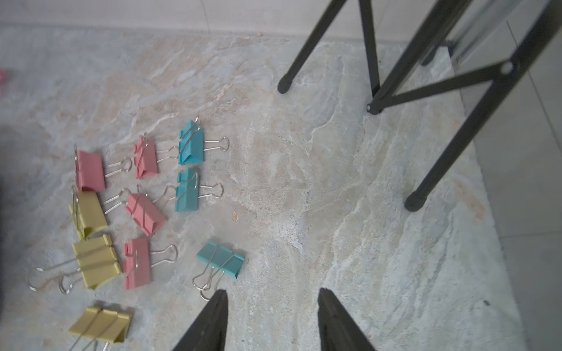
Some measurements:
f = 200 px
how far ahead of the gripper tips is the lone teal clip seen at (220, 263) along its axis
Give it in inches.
4.0 in.
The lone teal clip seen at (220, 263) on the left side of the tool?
Yes.
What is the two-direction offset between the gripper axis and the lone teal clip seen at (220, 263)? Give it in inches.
Left by 2.4 in, then down by 3.4 in.
